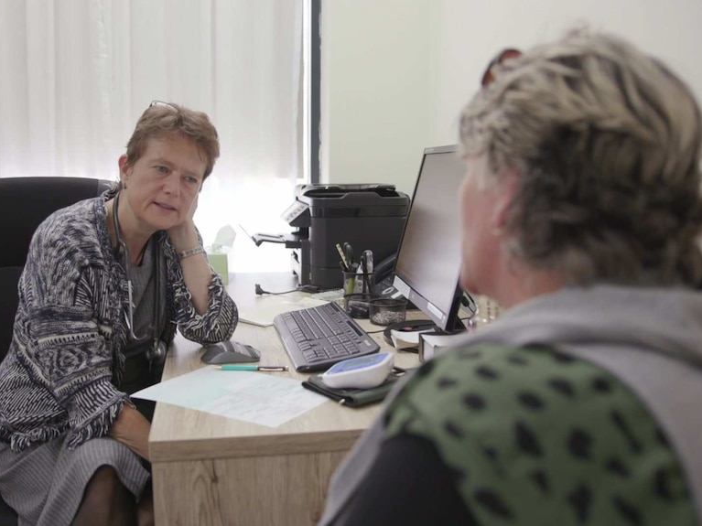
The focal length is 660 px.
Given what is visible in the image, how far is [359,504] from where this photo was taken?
53 centimetres

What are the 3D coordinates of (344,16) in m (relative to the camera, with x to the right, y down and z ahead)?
(-0.03, -0.99, 2.65)

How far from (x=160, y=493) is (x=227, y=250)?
1.65m

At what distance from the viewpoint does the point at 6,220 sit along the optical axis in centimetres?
177

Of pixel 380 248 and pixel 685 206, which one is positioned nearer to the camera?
pixel 685 206

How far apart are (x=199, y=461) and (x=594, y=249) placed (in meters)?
0.75

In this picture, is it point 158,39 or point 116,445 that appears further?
point 158,39

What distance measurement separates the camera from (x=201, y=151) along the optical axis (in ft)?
5.37

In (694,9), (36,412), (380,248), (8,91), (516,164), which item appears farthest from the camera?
(8,91)

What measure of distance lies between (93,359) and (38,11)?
1991 millimetres

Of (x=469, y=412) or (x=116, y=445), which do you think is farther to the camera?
(x=116, y=445)

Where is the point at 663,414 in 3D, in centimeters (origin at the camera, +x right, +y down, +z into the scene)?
(23, 11, 48)

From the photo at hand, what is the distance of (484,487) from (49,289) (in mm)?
1173

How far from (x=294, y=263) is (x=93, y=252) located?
114cm

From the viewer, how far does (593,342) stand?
524 millimetres

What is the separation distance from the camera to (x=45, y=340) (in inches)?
53.2

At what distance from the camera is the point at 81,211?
5.05ft

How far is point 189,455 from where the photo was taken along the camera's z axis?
1.06 metres

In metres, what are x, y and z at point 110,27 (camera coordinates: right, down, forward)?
(-1.01, -0.99, 2.77)

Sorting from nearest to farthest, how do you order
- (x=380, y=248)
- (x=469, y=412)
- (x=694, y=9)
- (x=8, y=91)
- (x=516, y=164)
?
(x=469, y=412) < (x=516, y=164) < (x=694, y=9) < (x=380, y=248) < (x=8, y=91)

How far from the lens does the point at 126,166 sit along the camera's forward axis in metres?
1.63

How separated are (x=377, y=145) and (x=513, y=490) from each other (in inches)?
93.3

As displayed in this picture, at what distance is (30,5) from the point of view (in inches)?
107
